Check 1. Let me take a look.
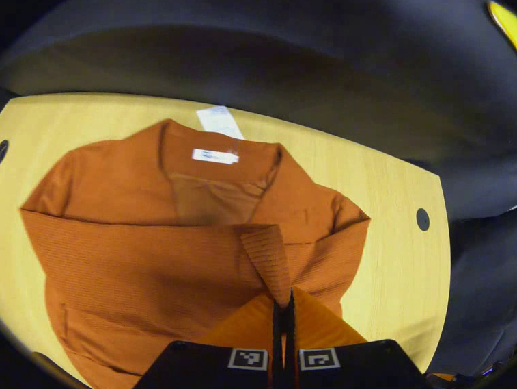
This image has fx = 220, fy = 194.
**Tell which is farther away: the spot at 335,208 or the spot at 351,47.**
The spot at 335,208

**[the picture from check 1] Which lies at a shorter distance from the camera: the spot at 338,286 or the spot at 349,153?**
The spot at 338,286

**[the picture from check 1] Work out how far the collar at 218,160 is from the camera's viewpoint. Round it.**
Approximately 27 cm

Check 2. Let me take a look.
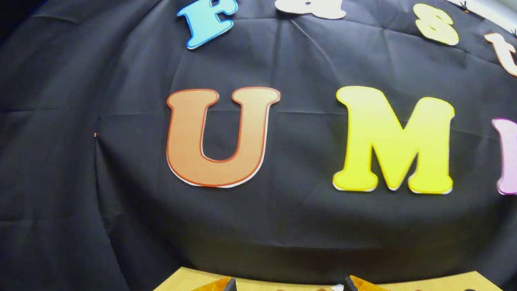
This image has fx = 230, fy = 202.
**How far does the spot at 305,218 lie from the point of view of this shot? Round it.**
Approximately 50 cm

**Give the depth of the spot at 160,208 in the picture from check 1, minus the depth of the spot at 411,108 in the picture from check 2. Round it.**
-25 cm

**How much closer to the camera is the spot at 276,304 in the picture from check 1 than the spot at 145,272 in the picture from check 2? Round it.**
47 cm

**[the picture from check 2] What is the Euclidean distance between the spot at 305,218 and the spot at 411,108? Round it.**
Approximately 43 cm

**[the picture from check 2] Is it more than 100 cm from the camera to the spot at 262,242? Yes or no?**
No

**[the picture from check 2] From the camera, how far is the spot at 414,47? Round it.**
Approximately 51 cm

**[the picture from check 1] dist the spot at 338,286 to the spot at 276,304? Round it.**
Approximately 18 cm

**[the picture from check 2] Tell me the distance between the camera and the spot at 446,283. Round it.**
Approximately 38 cm

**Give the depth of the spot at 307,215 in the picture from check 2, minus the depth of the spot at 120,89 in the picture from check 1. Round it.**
26 cm

